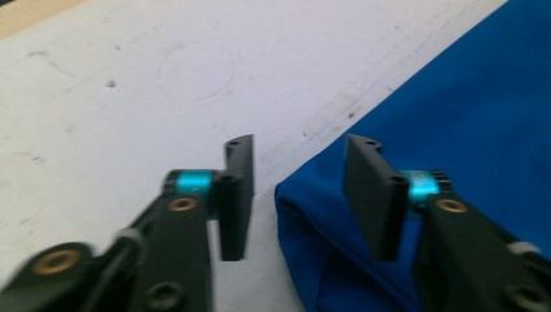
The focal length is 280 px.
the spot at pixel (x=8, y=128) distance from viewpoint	16.7 centimeters
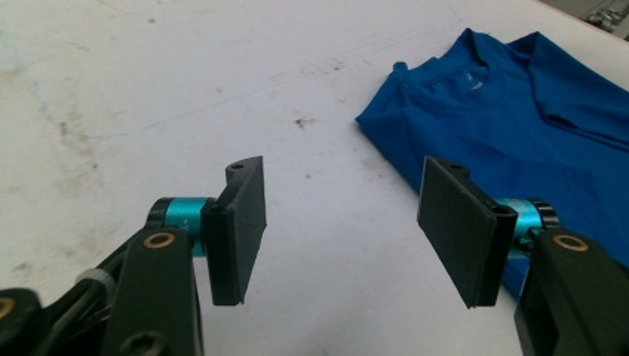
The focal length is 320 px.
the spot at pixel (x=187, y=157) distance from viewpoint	17.1 centimeters
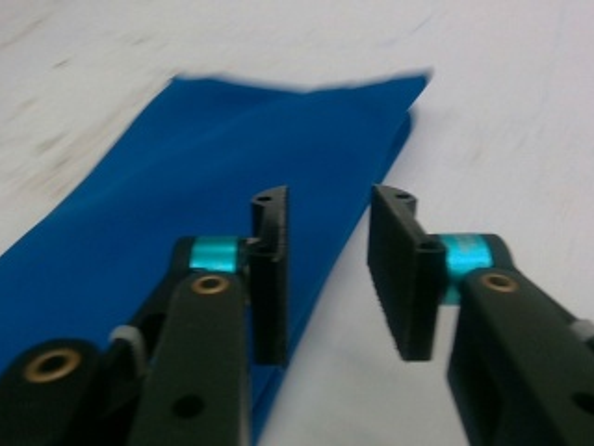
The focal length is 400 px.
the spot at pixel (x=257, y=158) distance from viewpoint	19.8 centimeters
